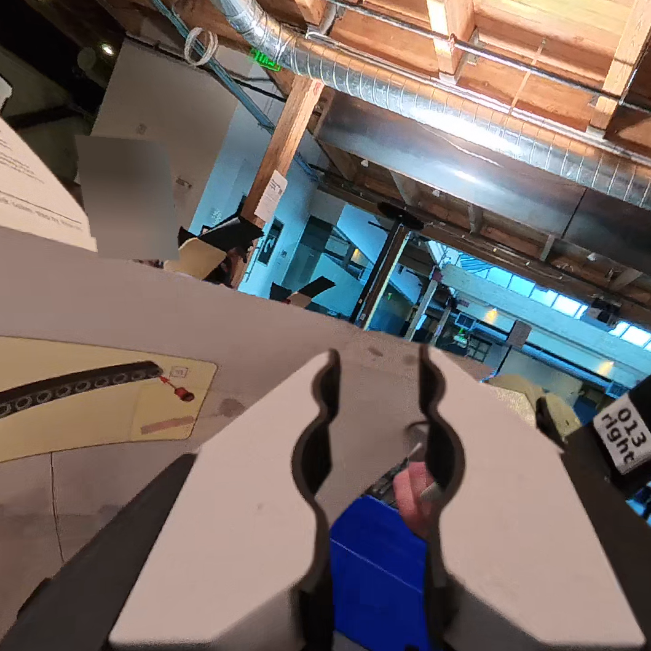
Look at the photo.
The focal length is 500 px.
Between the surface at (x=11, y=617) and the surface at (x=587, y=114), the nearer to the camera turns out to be the surface at (x=11, y=617).
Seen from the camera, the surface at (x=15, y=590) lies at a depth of 13.4 centimeters.
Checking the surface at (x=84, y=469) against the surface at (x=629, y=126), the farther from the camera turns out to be the surface at (x=629, y=126).
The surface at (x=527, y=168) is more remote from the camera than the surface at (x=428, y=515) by 402.1 centimeters.
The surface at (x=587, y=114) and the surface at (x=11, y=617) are 474.2 centimeters apart.
